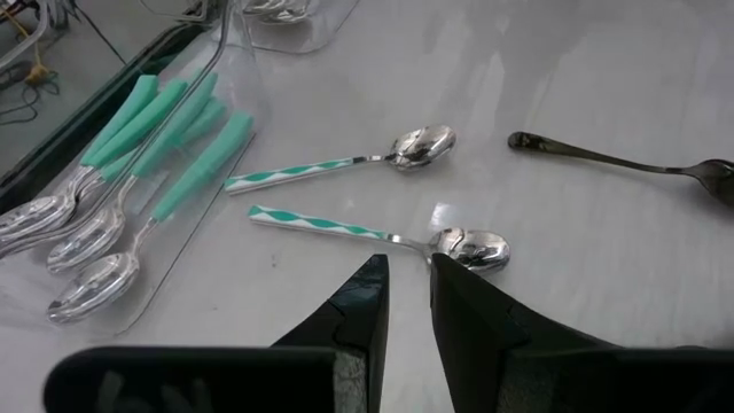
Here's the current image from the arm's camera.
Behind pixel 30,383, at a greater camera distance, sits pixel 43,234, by 1.5 inches.
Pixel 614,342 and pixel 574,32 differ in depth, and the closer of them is pixel 614,342.
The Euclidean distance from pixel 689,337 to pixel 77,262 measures 14.7 inches.
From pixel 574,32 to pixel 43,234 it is 18.8 inches.
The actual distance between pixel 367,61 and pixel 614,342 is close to 11.8 inches.
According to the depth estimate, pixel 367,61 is 14.2 inches from the camera.
